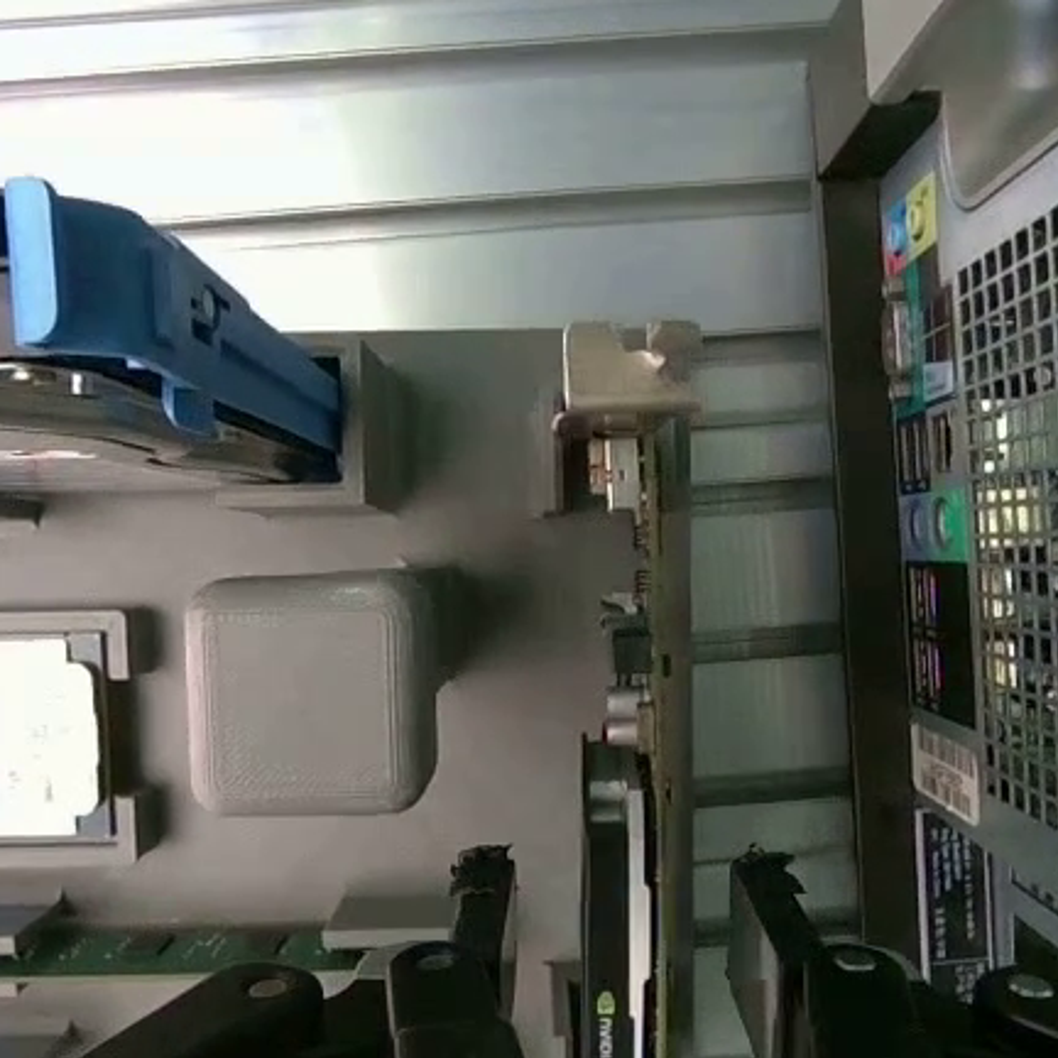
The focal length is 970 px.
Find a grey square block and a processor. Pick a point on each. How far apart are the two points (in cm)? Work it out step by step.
Grey square block: at (309, 694), depth ~ 11.5 cm
Processor: at (18, 738), depth ~ 23.9 cm
Gap across the image ~ 10.9 cm
Depth gap = 23.9 - 11.5 = 12.4 cm
Distance = sqrt(gap across the image**2 + depth gap**2) = sqrt(10.9**2 + 12.4**2) = 16.5 cm
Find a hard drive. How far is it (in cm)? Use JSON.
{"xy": [160, 322], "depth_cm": 10.8}
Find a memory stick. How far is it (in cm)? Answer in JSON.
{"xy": [111, 941], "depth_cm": 24.7}
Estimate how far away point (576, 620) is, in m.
0.255
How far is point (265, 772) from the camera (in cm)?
11.6
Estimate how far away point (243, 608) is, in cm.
11.5
